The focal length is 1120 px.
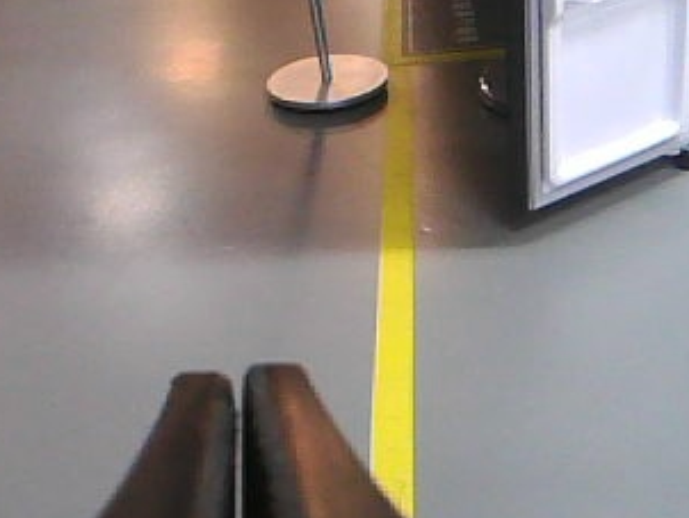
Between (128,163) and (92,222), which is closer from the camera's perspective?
(92,222)

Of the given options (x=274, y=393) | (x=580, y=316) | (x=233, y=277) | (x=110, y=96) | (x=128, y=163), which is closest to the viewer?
(x=274, y=393)

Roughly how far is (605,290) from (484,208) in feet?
0.97

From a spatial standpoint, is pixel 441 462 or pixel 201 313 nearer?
pixel 441 462

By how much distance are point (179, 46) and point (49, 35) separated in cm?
42.7

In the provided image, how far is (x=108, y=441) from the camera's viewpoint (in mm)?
1485

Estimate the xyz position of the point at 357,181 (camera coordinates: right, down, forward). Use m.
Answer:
(0.023, -0.140, 2.048)

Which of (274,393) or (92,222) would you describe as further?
(92,222)

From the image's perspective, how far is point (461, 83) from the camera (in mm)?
2408

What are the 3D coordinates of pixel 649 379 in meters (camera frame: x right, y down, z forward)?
(0.387, 0.153, 1.516)

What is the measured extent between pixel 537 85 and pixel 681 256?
0.33 metres

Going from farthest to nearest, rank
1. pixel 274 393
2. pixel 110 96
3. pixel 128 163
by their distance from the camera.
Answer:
pixel 110 96, pixel 128 163, pixel 274 393

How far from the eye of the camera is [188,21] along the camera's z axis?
2937mm

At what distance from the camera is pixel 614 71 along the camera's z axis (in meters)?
1.80

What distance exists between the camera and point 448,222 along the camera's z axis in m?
1.88

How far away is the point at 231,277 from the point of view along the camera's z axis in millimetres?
1807

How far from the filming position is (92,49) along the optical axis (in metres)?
2.83

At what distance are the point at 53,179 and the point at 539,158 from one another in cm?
95.5

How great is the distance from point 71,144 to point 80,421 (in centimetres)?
92.2

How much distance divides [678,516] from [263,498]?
132.9 centimetres

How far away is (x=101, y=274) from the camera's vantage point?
1841mm

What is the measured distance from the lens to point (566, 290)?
1.69 metres

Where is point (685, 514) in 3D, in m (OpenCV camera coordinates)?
(0.374, 0.280, 1.328)
